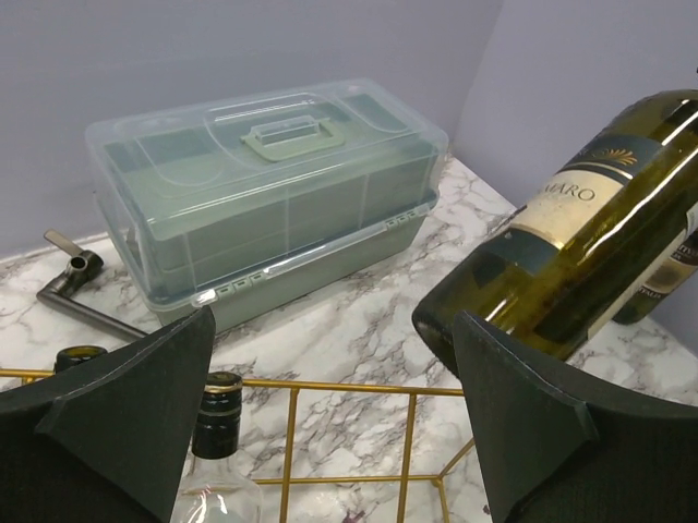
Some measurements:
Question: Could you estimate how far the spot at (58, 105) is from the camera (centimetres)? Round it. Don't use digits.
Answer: Fifty centimetres

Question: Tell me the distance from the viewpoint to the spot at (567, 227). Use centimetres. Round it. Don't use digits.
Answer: Twenty centimetres

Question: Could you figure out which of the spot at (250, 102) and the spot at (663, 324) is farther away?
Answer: The spot at (663, 324)

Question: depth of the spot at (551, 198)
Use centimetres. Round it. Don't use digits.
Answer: Twenty-two centimetres

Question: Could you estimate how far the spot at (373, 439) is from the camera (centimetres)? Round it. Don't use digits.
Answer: Forty-nine centimetres

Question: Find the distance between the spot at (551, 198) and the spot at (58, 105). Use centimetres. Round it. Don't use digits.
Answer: Fifty-five centimetres

